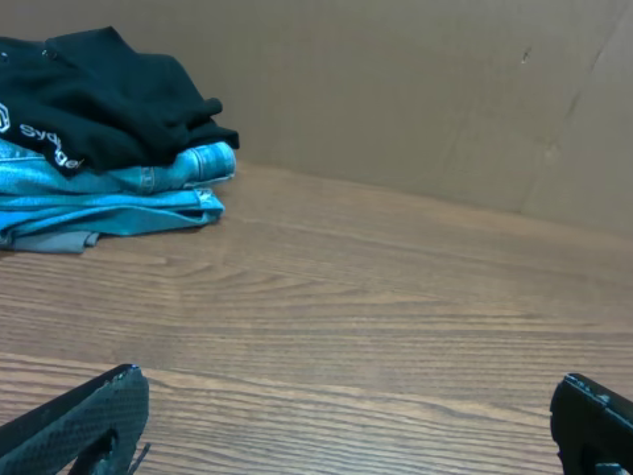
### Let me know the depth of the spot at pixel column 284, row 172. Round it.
approximately 24 inches

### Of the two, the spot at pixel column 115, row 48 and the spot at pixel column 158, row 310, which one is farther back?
the spot at pixel column 115, row 48

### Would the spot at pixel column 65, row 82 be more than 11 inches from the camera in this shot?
yes

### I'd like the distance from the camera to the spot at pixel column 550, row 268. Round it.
approximately 20 inches

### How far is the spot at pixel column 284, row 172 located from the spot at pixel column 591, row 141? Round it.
approximately 18 inches

